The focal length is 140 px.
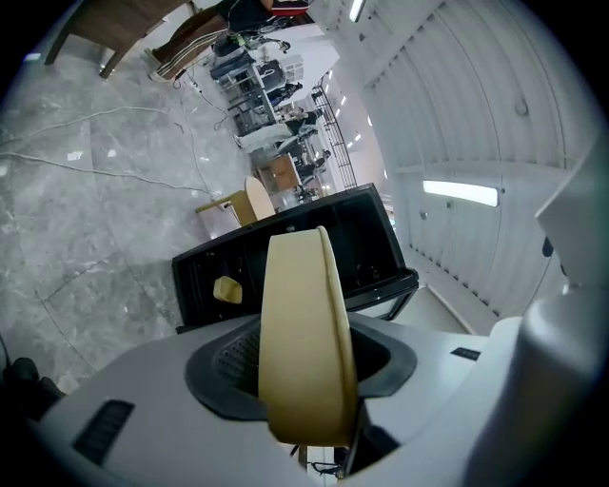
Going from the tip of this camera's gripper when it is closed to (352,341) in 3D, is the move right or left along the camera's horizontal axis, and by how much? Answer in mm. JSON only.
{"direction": "right", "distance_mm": 24}

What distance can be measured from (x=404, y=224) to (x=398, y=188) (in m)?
0.807

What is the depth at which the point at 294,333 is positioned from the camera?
0.292ft

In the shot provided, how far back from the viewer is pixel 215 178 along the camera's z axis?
1.226 metres

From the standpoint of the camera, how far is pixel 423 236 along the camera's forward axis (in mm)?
2392

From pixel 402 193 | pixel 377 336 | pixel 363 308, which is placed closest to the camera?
pixel 377 336

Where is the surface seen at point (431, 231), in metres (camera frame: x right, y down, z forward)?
(2.353, -0.213, 2.141)

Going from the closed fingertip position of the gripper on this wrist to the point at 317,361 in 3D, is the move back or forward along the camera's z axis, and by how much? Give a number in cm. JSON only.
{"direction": "back", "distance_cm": 3.6}

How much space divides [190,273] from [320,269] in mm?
784

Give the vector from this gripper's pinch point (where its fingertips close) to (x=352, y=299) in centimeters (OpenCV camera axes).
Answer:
(13.4, 11.1, 28.3)

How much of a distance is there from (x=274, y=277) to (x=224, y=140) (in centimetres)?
230.9

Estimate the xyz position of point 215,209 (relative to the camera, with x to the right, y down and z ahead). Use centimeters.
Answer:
(-76.5, -29.0, 111.6)

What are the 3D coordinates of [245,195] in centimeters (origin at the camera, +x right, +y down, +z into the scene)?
(-35.7, -29.0, 81.3)

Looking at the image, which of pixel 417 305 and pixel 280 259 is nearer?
pixel 280 259

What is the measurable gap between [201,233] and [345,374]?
1.113m

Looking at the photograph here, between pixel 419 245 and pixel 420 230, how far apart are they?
0.376 meters

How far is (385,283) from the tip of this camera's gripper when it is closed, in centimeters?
37.8

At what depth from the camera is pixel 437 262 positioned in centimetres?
218.8

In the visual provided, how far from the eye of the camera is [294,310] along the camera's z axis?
0.097 meters

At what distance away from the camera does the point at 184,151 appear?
2.754 ft

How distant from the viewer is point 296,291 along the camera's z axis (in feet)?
0.337

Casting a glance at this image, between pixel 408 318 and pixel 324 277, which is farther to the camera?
pixel 408 318

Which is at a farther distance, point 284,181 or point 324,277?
point 284,181

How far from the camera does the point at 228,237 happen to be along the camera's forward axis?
541mm

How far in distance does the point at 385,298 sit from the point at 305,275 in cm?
37.3

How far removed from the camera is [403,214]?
2.702 metres

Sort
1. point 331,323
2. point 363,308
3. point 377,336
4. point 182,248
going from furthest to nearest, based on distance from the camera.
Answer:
point 182,248 > point 363,308 > point 331,323 > point 377,336
